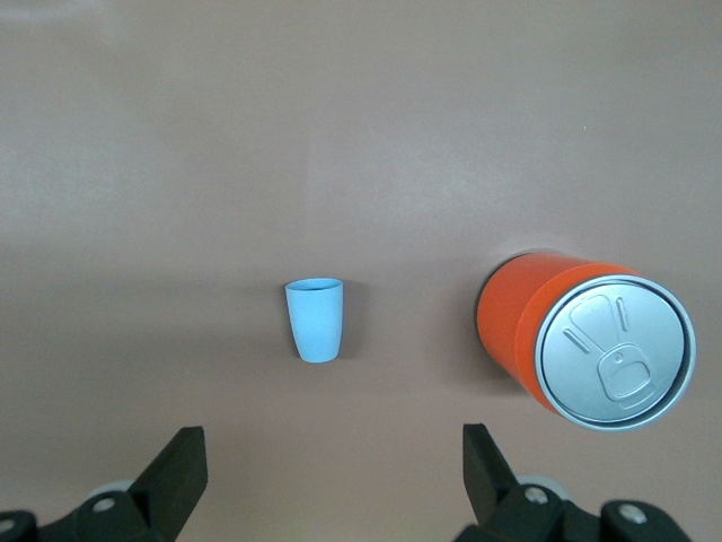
how far away is the spot at pixel (51, 325) from the camera in this shot
1) 65.0 centimetres 2) 114.6 centimetres
1
Estimate depth: the spot at pixel (29, 268).
1) 64.0 centimetres 2) 39.1 centimetres 3) 104.8 centimetres
1
Find the depth of the spot at pixel (359, 377).
1) 34.3 centimetres 2) 65.8 centimetres
2
Let me know the depth of the spot at pixel (42, 130).
1) 9.9 centimetres 2) 18.2 centimetres 3) 61.7 centimetres 4) 33.5 centimetres
3
How far is the spot at pixel (350, 474) from the spot at pixel (42, 130)?
1) 290.2 centimetres 2) 68.0 centimetres 3) 140.5 centimetres
2
So how far away from us is the spot at pixel (350, 474) in this picture?
1) 148.3 centimetres 2) 14.0 centimetres 3) 67.5 centimetres 4) 30.8 centimetres
3
Less than 40 centimetres from the camera: is that where the spot at pixel (183, 246) is?
1) No 2) Yes
1
From the camera, how far is the spot at pixel (491, 365)?
1) 36.9 centimetres 2) 65.4 centimetres 3) 20.8 centimetres
2
